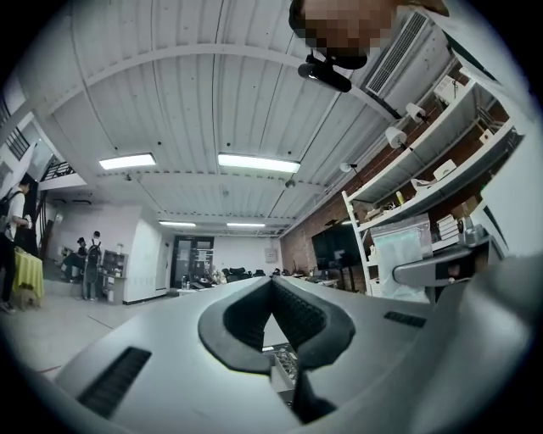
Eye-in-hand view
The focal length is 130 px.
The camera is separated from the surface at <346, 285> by 7 ft.
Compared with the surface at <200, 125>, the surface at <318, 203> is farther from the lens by 5 ft.
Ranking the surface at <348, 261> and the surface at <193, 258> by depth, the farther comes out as the surface at <193, 258>.
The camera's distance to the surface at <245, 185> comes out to 8 ft.
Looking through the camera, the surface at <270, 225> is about 17 ft away.
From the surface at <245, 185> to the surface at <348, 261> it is 7 ft.
